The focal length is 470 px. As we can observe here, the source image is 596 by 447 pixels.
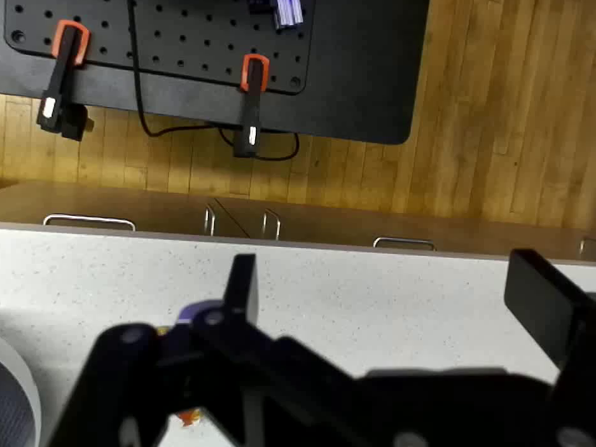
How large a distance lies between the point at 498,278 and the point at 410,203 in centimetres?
99.4

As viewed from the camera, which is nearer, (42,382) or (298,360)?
(298,360)

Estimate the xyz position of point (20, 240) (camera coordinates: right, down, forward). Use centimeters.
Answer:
(-26.4, 1.6, 44.1)

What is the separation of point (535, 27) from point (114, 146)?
1437 mm

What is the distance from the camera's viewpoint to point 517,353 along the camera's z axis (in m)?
0.64

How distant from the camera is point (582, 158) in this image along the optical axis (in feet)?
5.75

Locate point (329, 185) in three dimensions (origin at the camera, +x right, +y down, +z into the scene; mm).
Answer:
(100, -123, 1498)

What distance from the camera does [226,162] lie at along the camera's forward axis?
4.609 ft

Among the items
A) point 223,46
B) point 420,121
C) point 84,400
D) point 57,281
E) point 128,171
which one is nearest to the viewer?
point 84,400

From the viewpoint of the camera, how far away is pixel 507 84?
161.3cm

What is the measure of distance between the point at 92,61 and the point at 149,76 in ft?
0.20

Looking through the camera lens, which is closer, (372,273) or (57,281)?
(57,281)

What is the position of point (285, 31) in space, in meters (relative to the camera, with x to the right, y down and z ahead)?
(-0.015, -0.224, 0.544)

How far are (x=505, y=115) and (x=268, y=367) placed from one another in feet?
5.75

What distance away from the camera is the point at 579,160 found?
1749mm

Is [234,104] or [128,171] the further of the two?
[128,171]

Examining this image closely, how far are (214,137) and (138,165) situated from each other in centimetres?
23.4

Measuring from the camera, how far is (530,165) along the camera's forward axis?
66.58 inches

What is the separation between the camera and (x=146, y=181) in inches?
53.40

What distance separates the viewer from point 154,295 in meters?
0.49

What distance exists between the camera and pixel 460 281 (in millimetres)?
591

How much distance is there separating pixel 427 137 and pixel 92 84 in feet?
4.11

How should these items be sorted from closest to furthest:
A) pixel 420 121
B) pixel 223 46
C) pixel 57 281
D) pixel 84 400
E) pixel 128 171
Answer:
pixel 84 400 → pixel 57 281 → pixel 223 46 → pixel 128 171 → pixel 420 121
